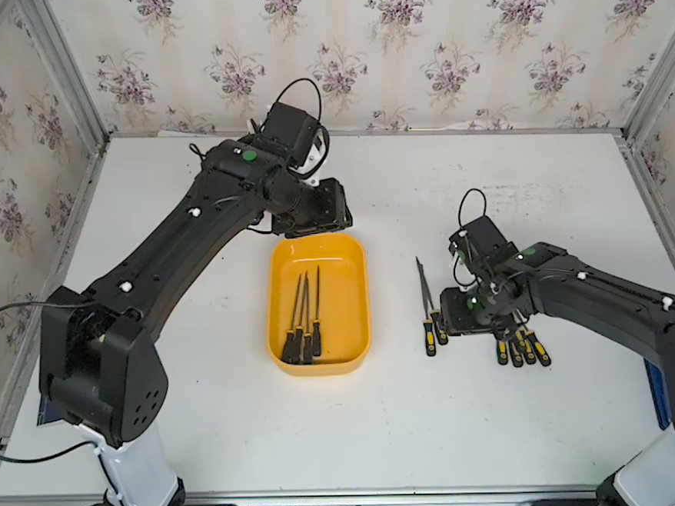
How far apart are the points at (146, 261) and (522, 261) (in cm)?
42.6
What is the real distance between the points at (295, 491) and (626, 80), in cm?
101.3
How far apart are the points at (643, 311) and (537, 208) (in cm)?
60.2
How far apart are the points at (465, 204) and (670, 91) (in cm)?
66.9
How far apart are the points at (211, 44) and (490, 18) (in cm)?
54.2
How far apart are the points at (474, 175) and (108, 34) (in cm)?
77.8
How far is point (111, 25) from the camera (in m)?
1.07
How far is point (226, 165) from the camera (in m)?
0.59
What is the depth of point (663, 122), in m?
1.18
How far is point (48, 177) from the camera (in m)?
1.09
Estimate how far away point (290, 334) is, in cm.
92.2
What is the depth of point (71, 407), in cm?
48.4
